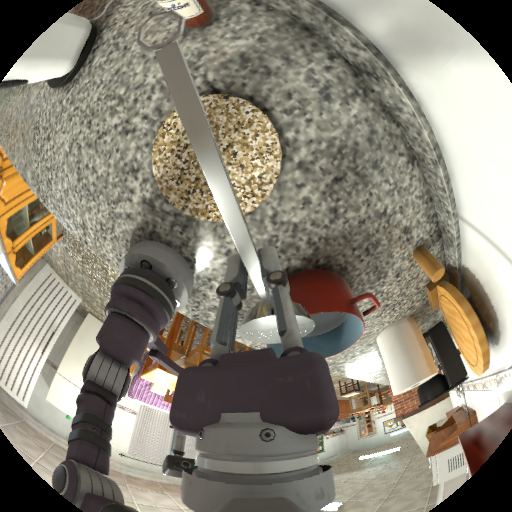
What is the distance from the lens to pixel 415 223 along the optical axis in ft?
0.917

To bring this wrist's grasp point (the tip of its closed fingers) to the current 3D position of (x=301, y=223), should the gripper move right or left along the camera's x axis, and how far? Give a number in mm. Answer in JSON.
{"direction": "right", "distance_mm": 78}

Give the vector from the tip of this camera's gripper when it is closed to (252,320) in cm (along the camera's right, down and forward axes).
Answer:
(-0.2, 4.9, 3.7)

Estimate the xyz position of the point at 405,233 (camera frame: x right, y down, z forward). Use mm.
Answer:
(308, -46, 295)

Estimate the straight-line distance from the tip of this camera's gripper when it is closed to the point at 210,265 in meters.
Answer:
0.248

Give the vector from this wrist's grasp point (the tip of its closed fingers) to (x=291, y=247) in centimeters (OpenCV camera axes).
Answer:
(6.5, -2.6, 20.0)

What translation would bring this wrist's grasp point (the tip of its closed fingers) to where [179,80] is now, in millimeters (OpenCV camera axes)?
(-31, -87, -79)

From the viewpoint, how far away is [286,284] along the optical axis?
102 millimetres

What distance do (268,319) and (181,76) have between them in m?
0.184

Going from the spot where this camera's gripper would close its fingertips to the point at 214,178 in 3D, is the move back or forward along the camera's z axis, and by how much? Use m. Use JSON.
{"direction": "back", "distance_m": 0.042}

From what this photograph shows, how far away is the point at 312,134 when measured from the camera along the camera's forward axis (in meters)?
0.216

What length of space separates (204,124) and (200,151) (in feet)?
0.045

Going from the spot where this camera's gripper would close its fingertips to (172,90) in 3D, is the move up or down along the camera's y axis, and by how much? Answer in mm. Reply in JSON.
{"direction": "up", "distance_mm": 83}

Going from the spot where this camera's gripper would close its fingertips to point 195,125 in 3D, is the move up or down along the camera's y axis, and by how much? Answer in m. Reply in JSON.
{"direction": "up", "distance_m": 0.070}

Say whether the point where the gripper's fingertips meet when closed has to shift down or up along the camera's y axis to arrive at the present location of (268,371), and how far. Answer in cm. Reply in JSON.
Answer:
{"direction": "down", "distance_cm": 2.4}

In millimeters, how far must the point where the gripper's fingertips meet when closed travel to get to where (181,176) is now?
208

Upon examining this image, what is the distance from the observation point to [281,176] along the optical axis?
0.843 ft

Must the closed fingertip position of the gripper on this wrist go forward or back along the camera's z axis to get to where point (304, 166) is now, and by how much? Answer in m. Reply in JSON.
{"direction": "forward", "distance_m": 0.117}

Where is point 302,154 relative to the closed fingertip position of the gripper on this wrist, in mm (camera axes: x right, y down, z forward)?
(69, -157, 106)
